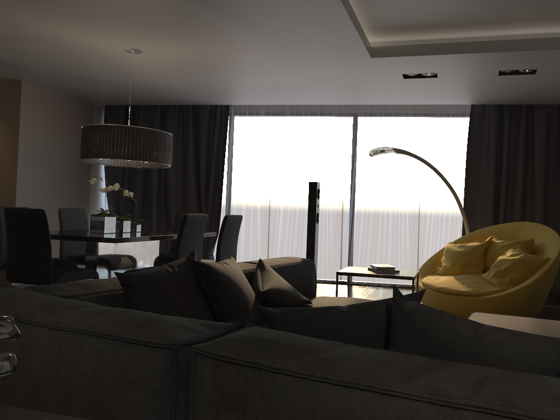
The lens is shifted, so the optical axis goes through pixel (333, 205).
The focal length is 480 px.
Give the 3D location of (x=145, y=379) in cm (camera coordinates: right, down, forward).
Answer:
(-46, 42, 117)

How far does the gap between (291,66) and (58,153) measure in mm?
3698

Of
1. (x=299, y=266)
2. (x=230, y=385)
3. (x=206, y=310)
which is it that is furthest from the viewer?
(x=299, y=266)

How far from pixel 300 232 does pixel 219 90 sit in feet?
7.61

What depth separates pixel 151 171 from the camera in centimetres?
715

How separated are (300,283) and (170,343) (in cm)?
219

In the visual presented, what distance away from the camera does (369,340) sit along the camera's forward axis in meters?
1.32

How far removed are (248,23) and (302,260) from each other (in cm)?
193

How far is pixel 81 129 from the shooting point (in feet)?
22.7

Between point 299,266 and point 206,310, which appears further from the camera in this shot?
point 299,266

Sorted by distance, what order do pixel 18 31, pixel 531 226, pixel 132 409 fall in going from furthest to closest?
pixel 531 226, pixel 18 31, pixel 132 409

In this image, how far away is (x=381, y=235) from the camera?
6.92m

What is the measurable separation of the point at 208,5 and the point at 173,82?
2.39 metres

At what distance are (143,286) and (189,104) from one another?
538cm

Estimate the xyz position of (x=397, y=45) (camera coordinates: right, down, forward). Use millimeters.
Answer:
(626, -1539, 4625)

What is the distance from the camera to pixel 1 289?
5.39ft

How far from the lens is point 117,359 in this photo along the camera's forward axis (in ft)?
3.99

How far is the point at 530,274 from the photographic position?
4219 millimetres

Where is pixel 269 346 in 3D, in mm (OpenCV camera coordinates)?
(-148, 330, 1120)

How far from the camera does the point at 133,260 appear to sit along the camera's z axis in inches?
181

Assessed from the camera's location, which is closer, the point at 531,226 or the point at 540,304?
the point at 540,304

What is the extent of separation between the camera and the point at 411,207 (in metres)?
6.83

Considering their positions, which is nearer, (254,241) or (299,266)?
(299,266)
